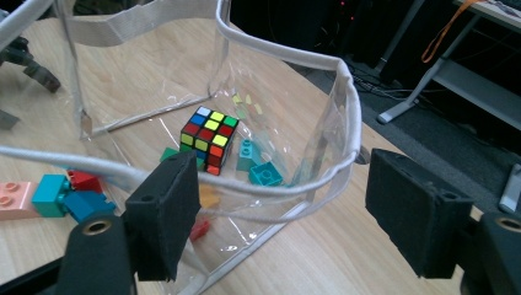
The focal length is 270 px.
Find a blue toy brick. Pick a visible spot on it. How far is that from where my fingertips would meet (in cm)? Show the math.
Where the fingertips would meet: pixel (281, 163), depth ≈ 11.2 cm
Blue toy brick: pixel (53, 189), depth ≈ 25.7 cm
Ahead = object depth − fingertip depth = 25.7 − 11.2 = 14.5 cm
Right of the fingertips ≈ -20.9 cm
Down from the fingertips ≈ 3.4 cm
Straight-line distance = √(ahead² + right² + down²) = √(14.5² + (-20.9)² + 3.4²) = 25.7 cm
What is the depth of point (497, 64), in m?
1.576
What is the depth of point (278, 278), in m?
0.282
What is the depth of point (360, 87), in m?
1.939
